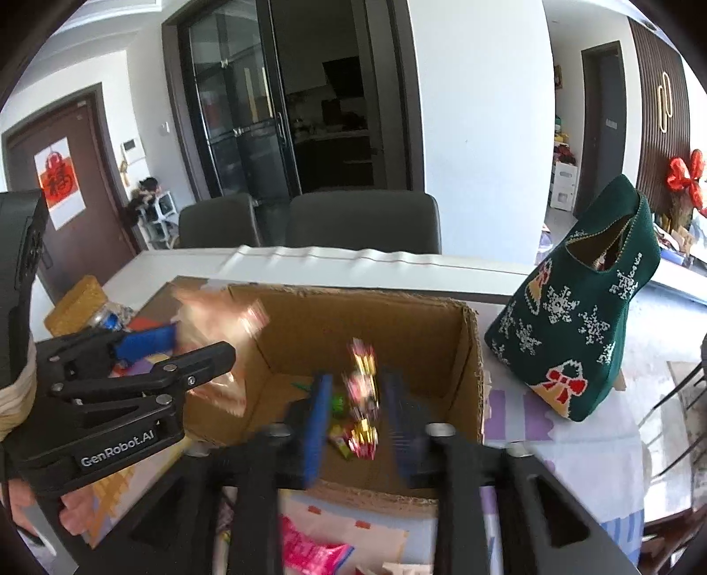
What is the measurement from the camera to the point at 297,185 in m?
1.440

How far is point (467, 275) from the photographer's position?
1.575 feet

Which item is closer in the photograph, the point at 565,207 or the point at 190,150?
the point at 190,150

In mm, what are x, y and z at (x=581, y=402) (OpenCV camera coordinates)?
(236, 103, 200)

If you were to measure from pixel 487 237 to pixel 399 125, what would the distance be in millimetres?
716

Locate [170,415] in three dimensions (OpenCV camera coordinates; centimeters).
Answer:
(-6.8, 4.0, 7.6)

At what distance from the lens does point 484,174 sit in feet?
3.333

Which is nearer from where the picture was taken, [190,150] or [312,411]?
[312,411]

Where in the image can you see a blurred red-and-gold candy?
[362, 398]

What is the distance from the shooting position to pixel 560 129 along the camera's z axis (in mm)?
2138

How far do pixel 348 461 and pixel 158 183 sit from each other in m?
2.336

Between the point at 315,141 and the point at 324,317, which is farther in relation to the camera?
the point at 315,141

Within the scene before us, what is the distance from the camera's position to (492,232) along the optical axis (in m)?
1.178

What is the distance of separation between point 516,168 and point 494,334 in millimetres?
1040

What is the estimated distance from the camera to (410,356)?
0.249 m

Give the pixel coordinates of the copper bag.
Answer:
(212, 327)

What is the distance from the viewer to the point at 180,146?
134.1cm

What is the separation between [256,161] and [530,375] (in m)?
1.738

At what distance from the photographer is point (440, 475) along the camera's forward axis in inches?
2.46
